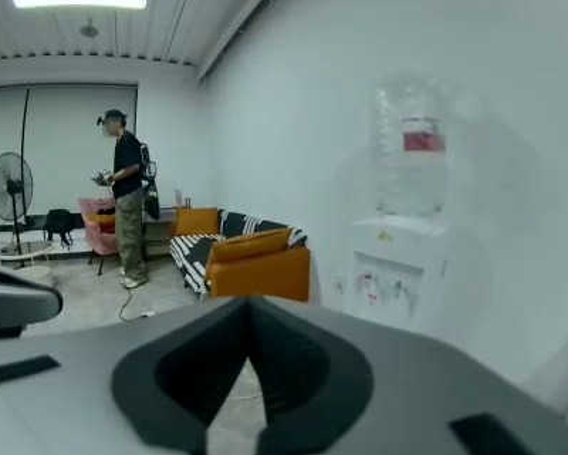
The actual distance between the point at column 408, row 232 and the point at column 365, row 272 is close to twenty-two centimetres.
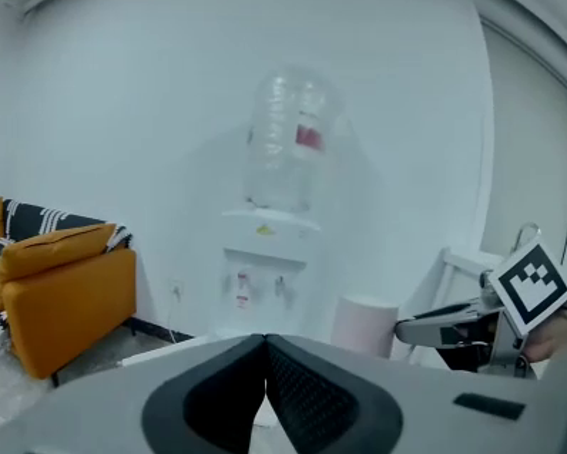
The actual distance between the point at column 399, row 83 and the point at column 295, row 96 is close to sixty-six centimetres.
